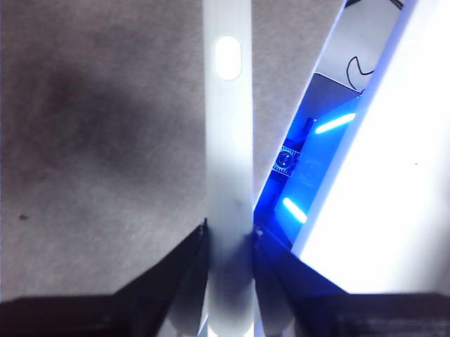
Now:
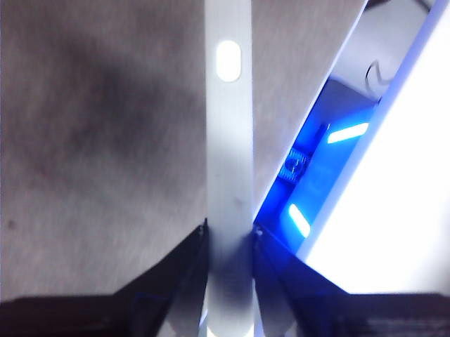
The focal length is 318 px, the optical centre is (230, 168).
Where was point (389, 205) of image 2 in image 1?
[385, 175]
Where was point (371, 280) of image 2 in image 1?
[373, 248]
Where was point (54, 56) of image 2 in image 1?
[57, 51]
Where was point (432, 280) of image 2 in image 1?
[430, 244]
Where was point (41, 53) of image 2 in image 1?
[44, 49]
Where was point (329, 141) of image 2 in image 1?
[317, 132]
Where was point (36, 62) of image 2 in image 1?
[39, 58]
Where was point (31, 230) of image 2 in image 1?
[43, 223]
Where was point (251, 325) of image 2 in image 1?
moved
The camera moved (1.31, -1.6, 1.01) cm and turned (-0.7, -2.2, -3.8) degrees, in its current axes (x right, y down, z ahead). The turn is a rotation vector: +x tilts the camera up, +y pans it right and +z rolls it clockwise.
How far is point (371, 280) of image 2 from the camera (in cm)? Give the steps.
Same point in image 1: (373, 248)
Lens distortion: small
Corrected for the turn = (373, 248) rotated by (0.7, 2.2, 3.8) degrees = (382, 255)
Parallax in y = 255 - 280 = -25 px
Pixels from centre = 255 - 168 = 87 px
Depth = (focal length * move down - pixels from centre * move ahead) / parallax = (318 * (-1.6) - 87 * 1.01) / (-25) = (-508.8 - 87.87) / (-25) = -596.67 / (-25) = 23.9 cm
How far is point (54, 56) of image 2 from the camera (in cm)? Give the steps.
Same point in image 1: (57, 51)
Lens distortion: small
Corrected for the turn = (57, 51) rotated by (0.7, 2.2, 3.8) degrees = (80, 38)
Parallax in x = 80 - 54 = 26 px
Pixels from centre = 80 - 230 = -150 px
Depth = (focal length * move right - pixels from centre * move ahead) / parallax = (318 * 1.31 - (-150) * 1.01) / 26 = (416.58 - (-151.5)) / 26 = 568.08 / 26 = 21.8 cm
